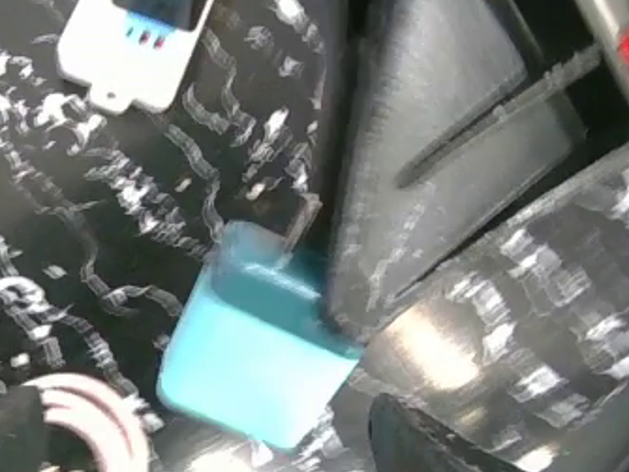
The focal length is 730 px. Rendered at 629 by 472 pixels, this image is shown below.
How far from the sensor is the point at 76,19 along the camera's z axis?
47.6cm

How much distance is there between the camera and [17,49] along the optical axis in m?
0.490

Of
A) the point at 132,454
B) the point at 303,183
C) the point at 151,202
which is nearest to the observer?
the point at 132,454

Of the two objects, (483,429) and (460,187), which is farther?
(483,429)

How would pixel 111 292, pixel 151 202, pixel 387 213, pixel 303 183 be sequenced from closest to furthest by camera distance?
1. pixel 387 213
2. pixel 111 292
3. pixel 151 202
4. pixel 303 183

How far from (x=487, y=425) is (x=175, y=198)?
0.249 metres

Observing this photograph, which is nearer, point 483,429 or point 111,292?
point 111,292

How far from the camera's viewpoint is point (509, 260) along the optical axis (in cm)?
52.8

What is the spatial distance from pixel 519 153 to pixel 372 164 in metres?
0.034

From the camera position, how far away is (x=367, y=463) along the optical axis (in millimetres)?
447

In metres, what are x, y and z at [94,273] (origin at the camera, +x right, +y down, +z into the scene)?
(-0.137, 0.023, 0.446)

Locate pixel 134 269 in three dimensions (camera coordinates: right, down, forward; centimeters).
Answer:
(-11.4, 2.1, 45.4)

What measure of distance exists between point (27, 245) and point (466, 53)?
13.95 inches

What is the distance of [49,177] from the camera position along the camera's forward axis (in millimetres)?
462

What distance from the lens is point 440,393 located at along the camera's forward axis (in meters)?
0.477

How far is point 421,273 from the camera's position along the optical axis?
166 millimetres

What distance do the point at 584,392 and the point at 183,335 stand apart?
1.315 feet

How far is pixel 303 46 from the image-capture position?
1.808 feet

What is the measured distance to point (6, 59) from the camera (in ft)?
1.593

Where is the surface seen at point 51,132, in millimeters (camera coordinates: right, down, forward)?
(-173, -69, 474)

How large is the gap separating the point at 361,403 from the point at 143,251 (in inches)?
6.62

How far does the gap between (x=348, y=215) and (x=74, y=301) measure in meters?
0.319

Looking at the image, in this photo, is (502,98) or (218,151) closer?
(502,98)
